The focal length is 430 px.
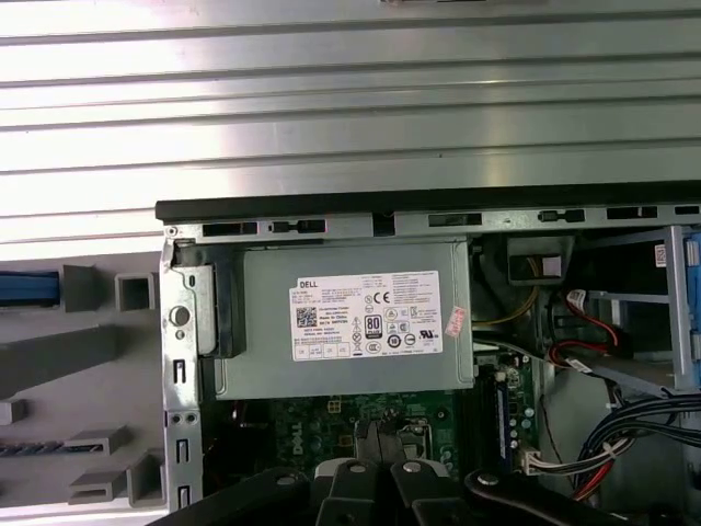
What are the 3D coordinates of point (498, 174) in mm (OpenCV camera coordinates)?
(132, -83, 385)

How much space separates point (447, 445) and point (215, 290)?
249mm

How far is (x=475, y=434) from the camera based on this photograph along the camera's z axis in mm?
356

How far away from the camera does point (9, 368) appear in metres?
0.242

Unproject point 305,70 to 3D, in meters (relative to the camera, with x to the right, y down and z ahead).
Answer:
(-0.040, -0.175, 0.383)

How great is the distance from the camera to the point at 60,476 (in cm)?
36.3

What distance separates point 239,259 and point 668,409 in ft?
0.975

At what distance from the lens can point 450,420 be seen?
1.183ft

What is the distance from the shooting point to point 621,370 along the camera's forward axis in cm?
26.8

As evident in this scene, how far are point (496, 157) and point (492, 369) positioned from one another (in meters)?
0.185

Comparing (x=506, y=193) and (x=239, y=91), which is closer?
(x=506, y=193)

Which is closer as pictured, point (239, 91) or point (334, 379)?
point (334, 379)

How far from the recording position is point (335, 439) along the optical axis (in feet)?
1.165

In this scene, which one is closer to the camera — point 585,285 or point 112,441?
point 585,285

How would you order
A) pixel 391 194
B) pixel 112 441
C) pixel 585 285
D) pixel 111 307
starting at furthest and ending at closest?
pixel 111 307
pixel 112 441
pixel 585 285
pixel 391 194

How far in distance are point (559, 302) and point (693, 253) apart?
4.43 inches

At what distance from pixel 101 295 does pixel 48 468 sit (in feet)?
0.500

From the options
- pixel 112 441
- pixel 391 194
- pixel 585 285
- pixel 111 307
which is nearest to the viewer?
pixel 391 194

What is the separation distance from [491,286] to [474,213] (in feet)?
0.573

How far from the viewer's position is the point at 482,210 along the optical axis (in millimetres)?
216

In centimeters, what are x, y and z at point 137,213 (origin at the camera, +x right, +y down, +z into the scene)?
(-18.6, -4.8, 37.7)

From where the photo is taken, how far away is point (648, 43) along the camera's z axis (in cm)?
39.0

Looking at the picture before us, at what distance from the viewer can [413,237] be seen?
0.713 ft
